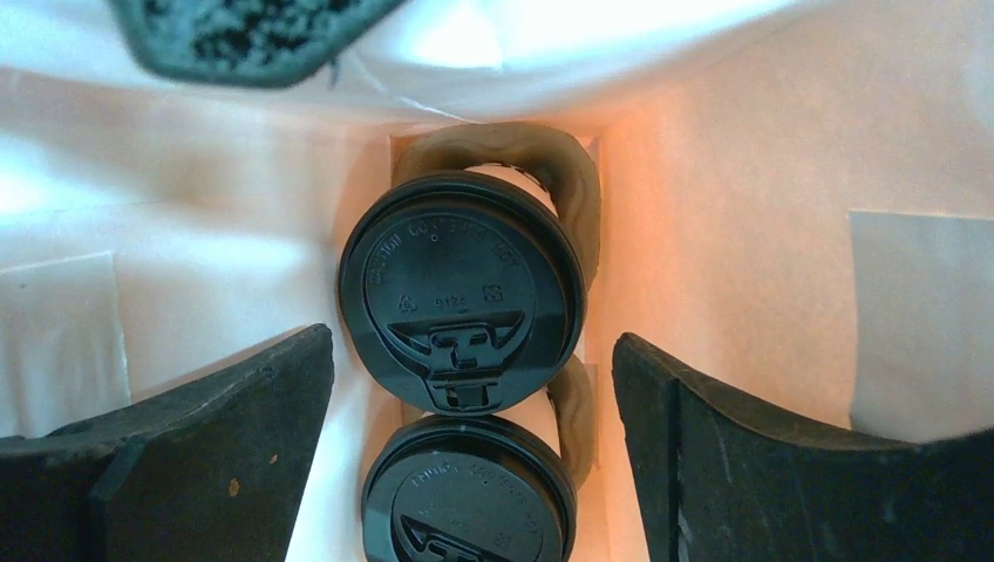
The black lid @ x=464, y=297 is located 0.018 meters from the end effector's fingertips.
